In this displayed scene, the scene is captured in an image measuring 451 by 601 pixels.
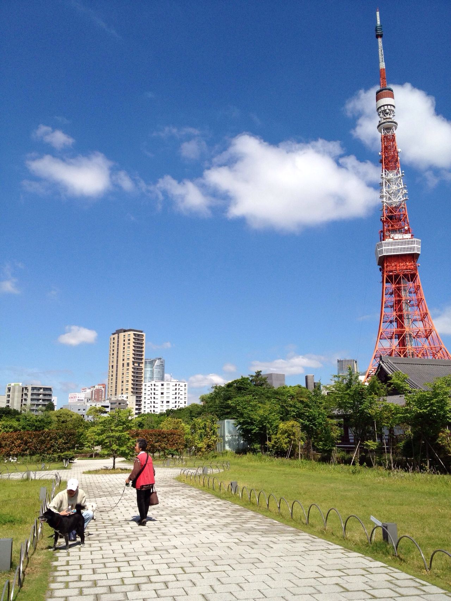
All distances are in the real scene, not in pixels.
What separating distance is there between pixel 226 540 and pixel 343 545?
2.11 m

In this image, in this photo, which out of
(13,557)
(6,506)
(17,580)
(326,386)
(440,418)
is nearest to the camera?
(17,580)

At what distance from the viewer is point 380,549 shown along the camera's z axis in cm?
744

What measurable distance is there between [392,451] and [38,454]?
21.9 metres

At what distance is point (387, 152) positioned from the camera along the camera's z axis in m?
54.8

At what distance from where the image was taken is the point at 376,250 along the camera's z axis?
53.1 metres

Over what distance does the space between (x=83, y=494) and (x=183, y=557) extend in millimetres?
2203

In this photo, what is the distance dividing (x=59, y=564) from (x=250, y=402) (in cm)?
2741

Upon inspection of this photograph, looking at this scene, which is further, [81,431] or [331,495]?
[81,431]

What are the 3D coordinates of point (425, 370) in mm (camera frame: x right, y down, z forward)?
(12649, 4421, 28312)

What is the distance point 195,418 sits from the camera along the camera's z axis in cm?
3575

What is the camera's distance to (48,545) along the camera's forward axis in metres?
7.97

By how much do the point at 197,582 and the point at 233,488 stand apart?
340 inches

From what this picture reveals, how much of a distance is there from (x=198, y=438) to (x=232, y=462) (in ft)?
17.5

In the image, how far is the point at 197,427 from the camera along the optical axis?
107 feet

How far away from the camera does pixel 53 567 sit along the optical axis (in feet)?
21.8

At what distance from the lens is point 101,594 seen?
5441 mm

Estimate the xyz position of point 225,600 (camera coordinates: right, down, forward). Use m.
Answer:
(0.00, 3.55, 5.28)

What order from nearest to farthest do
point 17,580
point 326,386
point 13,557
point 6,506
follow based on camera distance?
point 17,580 → point 13,557 → point 6,506 → point 326,386

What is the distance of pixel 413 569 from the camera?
6.60m

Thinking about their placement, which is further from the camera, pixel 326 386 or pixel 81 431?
pixel 81 431

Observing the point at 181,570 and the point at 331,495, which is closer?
the point at 181,570

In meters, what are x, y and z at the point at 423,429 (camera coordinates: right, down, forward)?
(8.54, 5.57, 19.25)
